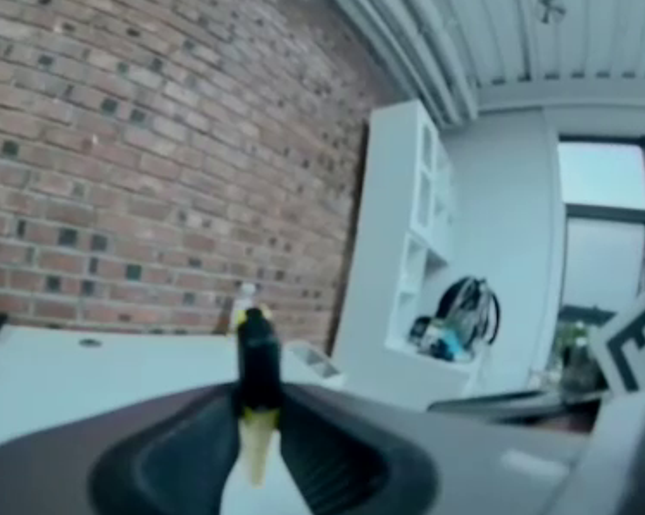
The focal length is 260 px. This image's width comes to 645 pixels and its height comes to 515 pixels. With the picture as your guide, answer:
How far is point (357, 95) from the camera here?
1.326 meters

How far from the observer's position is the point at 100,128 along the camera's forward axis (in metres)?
0.438

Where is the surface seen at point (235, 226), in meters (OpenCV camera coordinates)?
(-0.276, -0.101, 0.795)

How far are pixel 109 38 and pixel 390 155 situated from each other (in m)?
1.188

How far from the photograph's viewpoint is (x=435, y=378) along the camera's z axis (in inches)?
37.45

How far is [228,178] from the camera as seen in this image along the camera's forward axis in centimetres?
75.3

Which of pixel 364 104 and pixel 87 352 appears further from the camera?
pixel 364 104

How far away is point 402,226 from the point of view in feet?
3.763

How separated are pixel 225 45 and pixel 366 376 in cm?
139.2

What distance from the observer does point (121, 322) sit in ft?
1.741

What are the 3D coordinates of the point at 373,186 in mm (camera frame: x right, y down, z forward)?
(251, -338, 1262)

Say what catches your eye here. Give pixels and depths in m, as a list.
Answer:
- knife (256, 391): 0.096 m

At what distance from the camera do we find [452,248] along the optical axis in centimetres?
201.1

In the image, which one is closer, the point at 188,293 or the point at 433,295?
the point at 188,293

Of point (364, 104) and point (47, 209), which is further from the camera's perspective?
point (364, 104)

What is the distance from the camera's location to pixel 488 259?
77.74 inches

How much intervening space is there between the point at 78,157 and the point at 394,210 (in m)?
1.164

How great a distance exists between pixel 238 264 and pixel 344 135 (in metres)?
0.844
